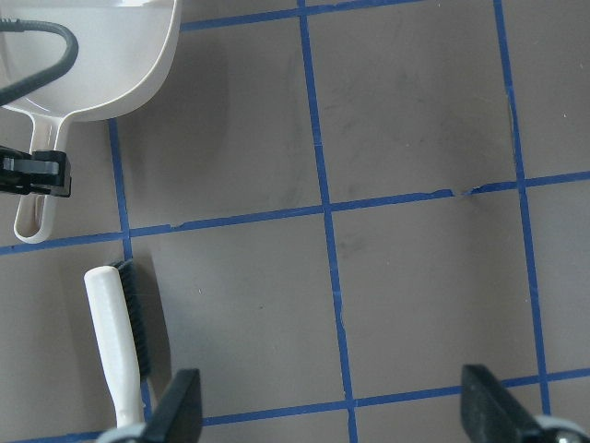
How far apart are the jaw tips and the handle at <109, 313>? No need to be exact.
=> Close to 37 centimeters.
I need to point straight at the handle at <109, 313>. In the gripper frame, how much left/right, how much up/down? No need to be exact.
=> The gripper should go 22 centimeters to the left and 7 centimeters down.
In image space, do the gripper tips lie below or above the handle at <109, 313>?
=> In the photo, the gripper tips are below the handle at <109, 313>.
